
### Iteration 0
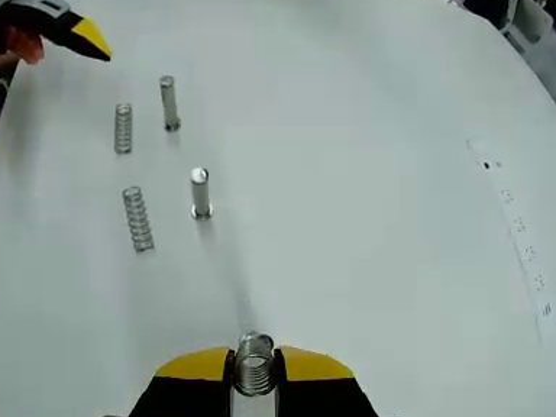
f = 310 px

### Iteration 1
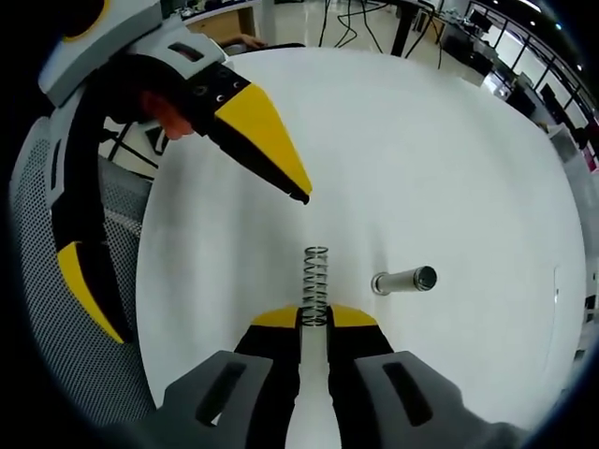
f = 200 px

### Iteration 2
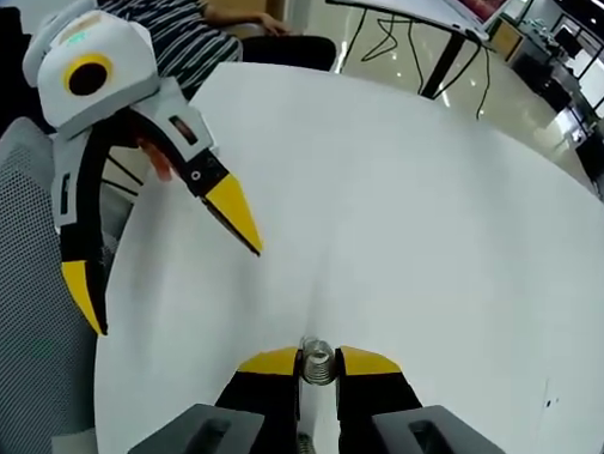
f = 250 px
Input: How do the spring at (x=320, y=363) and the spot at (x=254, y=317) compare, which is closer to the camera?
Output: Should be the spring at (x=320, y=363).
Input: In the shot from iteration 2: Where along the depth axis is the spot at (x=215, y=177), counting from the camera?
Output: Roughly 5.7 inches.
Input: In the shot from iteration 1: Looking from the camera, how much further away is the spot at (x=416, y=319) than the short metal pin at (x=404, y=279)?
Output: Roughly 1.3 inches.
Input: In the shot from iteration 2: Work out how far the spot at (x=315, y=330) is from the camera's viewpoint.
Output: Close to 8.0 inches.
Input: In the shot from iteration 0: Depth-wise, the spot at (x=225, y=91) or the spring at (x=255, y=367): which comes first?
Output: Going with the spring at (x=255, y=367).
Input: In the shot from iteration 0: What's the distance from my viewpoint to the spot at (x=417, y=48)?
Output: 17.2 inches, roughly.
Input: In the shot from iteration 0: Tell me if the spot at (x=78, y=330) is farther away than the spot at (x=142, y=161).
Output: no
